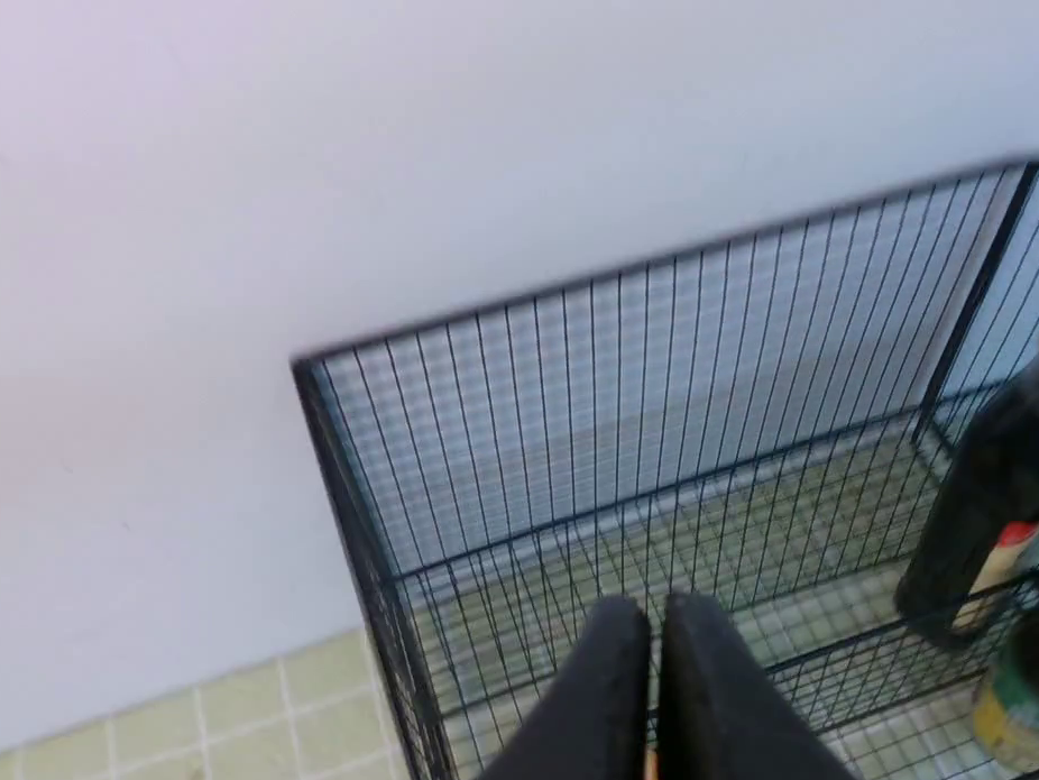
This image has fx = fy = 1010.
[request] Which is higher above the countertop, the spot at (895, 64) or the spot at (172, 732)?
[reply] The spot at (895, 64) is higher.
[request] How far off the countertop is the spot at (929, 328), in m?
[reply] Its height is 0.143 m.
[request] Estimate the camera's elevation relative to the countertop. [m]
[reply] It's 0.592 m up.
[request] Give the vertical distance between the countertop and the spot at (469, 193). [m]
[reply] It's 0.334 m up.
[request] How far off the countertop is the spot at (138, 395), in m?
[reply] Its height is 0.273 m.
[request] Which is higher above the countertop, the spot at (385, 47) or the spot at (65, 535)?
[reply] It's the spot at (385, 47).
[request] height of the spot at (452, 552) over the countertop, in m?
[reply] It's 0.076 m up.
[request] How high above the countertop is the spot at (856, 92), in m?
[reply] It's 0.335 m up.
